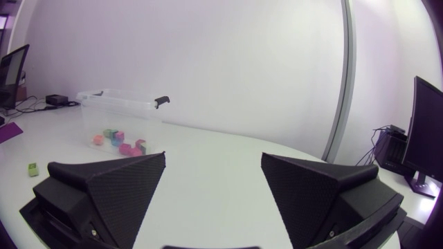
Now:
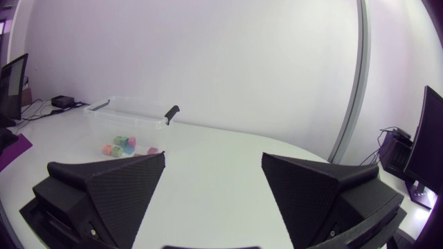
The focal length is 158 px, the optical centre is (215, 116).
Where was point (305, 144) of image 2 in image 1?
[297, 145]
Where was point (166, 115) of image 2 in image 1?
[156, 100]
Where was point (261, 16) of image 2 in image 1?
[251, 20]
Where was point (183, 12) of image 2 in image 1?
[178, 16]
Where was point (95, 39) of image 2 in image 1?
[93, 41]
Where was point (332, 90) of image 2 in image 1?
[321, 91]
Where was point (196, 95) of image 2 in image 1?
[187, 95]
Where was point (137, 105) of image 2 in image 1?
[129, 98]
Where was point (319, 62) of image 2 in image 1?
[307, 63]
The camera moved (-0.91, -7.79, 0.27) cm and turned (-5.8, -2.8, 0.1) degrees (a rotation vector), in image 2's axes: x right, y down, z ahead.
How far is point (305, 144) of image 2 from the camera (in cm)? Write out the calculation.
Match in image 1: (297, 145)
Lens distortion: too large to triangulate
Depth by eye ≈ 82.7 cm
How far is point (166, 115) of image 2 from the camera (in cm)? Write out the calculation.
Match in image 1: (156, 100)
Lens distortion: small
Corrected for the turn = (156, 100) rotated by (5.8, 2.8, -0.1) degrees = (164, 84)
Disparity in y = 84 - 115 = -31 px
Pixels from centre = 84 - 116 = -32 px
Depth = (focal length * move down - pixels from centre * move ahead) / disparity = (158 * (-7.79) - (-32) * 0.27) / (-31) = (-1230.82 - (-8.64)) / (-31) = -1222.18 / (-31) = 39.4 cm
